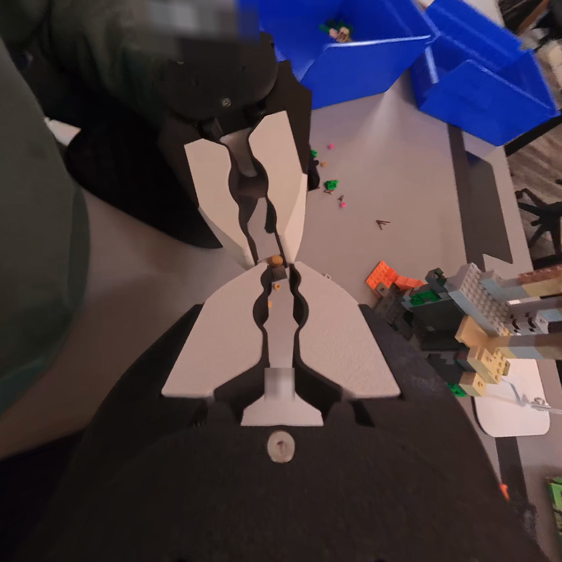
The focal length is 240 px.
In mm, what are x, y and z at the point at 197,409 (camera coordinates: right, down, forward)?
(-21, 33, 60)

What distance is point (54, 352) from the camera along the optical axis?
0.598ft

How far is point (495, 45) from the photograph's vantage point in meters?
0.545

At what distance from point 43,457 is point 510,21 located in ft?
13.405

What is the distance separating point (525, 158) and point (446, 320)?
130.63 inches

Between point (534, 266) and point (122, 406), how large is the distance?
231.0cm

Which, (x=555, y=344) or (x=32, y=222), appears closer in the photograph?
(x=32, y=222)

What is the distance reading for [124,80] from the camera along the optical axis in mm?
230

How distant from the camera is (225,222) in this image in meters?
0.141

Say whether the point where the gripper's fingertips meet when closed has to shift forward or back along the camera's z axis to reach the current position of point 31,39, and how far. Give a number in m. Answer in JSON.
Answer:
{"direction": "forward", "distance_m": 0.080}

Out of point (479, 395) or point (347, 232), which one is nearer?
point (479, 395)

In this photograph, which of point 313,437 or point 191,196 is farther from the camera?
point 191,196

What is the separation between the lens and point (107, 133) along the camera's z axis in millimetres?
238

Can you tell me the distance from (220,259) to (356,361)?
21.7cm

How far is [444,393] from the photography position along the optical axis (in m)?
0.064

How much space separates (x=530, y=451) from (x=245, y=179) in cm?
53.9

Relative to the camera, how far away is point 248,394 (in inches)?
2.80

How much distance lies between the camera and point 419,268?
370 millimetres

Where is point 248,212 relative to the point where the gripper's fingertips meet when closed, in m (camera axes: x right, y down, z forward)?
(-0.039, -0.072, 0.136)

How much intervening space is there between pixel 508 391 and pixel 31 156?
23.59 inches

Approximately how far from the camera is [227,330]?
83mm

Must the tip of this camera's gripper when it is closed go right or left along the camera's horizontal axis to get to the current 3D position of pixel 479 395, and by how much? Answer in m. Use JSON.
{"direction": "right", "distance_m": 0.189}

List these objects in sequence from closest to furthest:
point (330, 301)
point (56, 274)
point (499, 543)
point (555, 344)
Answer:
point (499, 543) < point (330, 301) < point (56, 274) < point (555, 344)

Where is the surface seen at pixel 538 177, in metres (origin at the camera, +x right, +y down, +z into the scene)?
(2.564, -1.034, 2.349)

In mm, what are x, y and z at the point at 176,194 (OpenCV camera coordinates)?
(-109, -90, 246)

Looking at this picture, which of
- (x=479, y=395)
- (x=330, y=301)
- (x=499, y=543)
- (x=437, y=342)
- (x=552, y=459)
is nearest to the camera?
(x=499, y=543)

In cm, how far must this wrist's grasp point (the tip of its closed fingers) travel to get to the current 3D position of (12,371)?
18.5
